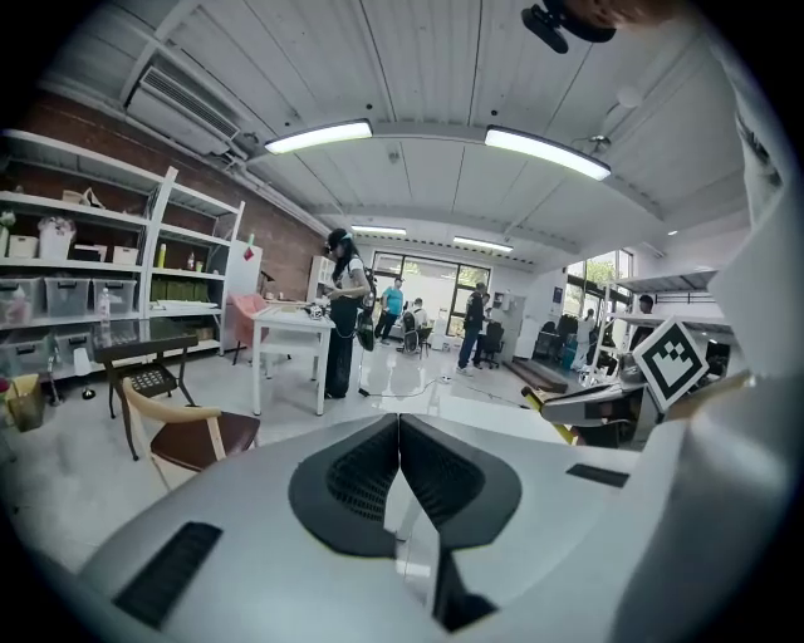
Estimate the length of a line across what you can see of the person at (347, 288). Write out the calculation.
True span: about 150.6 cm
Edge pixels: (347, 232), (347, 391)
Span in the image = 391 - 232 = 159 px
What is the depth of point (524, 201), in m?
2.234
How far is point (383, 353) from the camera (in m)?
3.833
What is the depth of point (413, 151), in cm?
182.7
